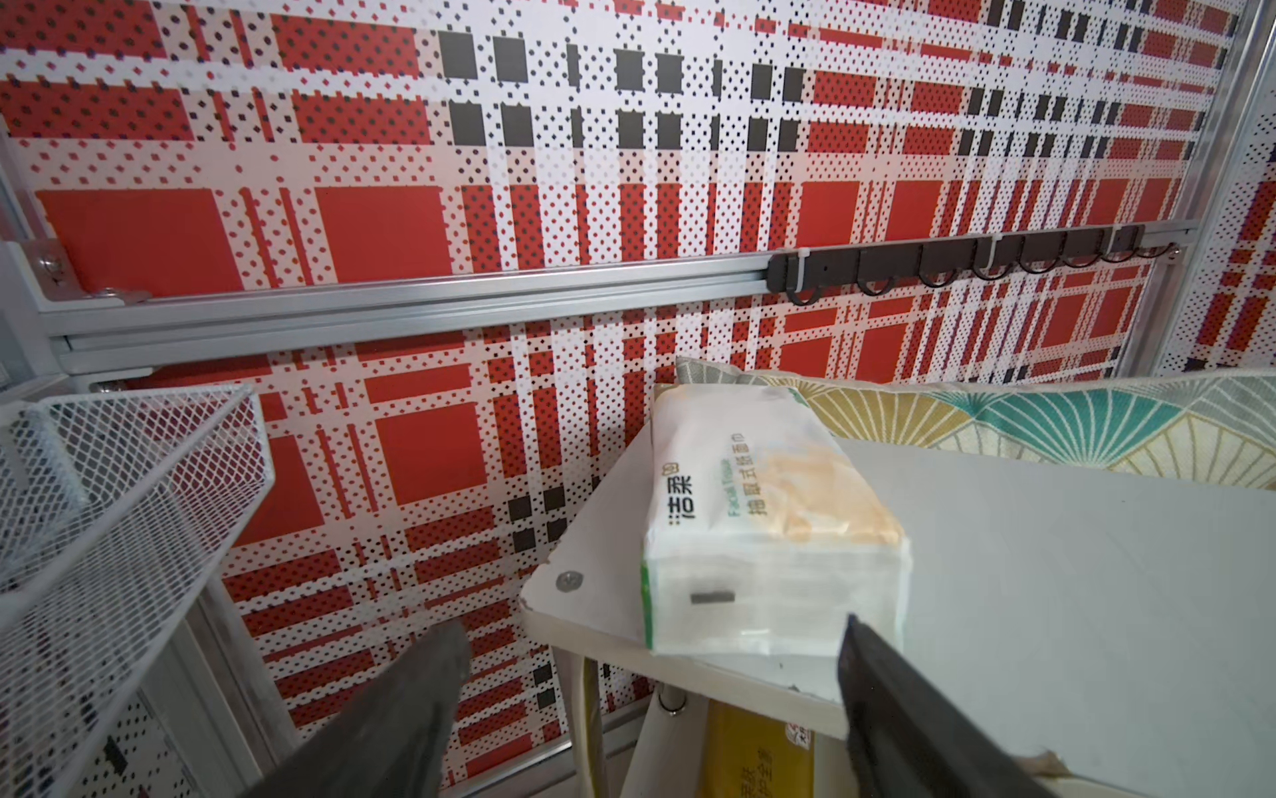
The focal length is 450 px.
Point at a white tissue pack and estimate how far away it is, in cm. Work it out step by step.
Position in the image: (773, 544)
Endpoints: (648, 518), (897, 521)
Span in pixels = sqrt((897 - 648)^2 + (521 - 518)^2) = 249 px
Physical span: about 8.1 cm
Depth = focal length * physical span / span in pixels = 450 * 8.1 / 249 = 14.6 cm
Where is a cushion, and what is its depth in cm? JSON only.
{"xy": [1123, 427], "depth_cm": 29.6}
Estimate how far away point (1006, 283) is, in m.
0.569
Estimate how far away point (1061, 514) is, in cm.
23.9
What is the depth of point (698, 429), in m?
0.198
